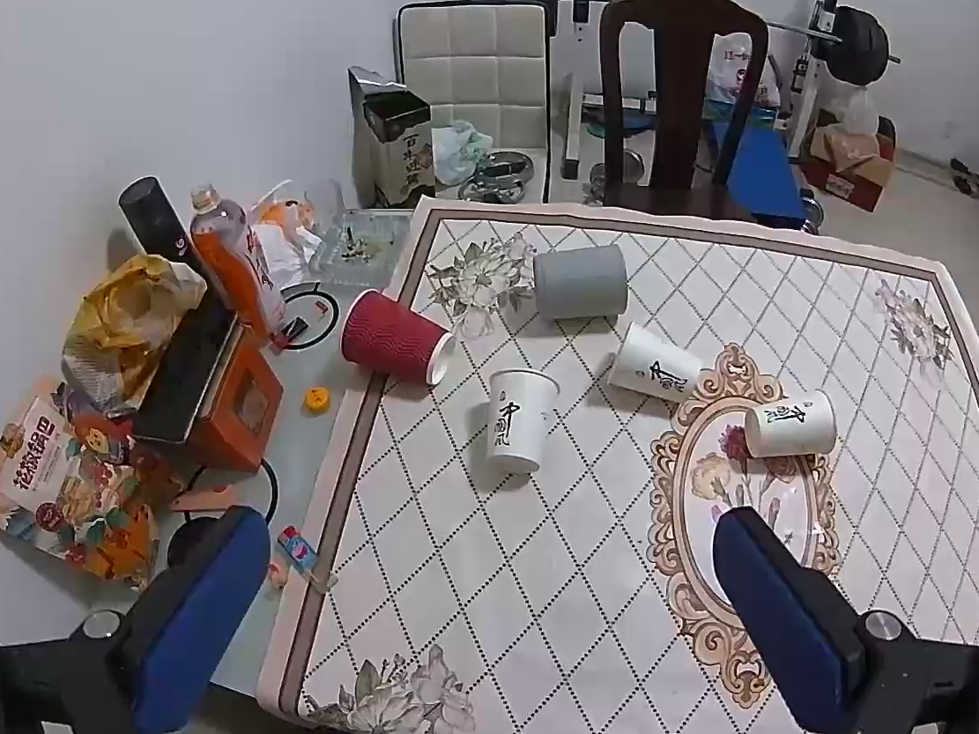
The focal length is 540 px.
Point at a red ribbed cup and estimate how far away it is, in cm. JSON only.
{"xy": [396, 337], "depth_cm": 57.5}
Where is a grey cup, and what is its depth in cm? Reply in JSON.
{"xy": [579, 282], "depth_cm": 60.5}
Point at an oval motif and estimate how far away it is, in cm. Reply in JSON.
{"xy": [694, 477], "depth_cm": 52.5}
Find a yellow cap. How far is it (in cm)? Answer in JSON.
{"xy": [317, 401], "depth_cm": 60.5}
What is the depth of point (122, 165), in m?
0.503
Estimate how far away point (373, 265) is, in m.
0.717
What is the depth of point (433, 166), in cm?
122.0
